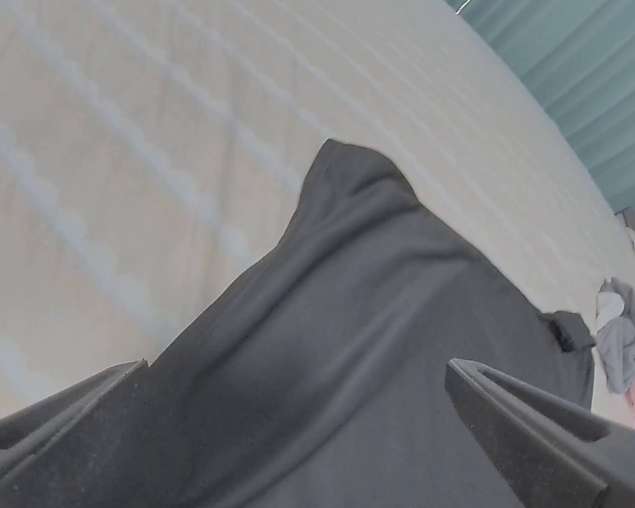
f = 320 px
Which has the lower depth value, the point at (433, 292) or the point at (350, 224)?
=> point at (350, 224)
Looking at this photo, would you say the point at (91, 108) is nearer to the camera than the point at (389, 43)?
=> Yes
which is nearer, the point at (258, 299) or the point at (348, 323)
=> point at (258, 299)
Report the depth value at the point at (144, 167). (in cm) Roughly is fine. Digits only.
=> 20
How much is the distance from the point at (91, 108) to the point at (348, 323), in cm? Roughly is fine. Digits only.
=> 25
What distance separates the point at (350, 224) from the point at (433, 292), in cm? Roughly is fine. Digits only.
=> 11
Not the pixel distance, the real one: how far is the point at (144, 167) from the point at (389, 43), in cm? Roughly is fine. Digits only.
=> 48
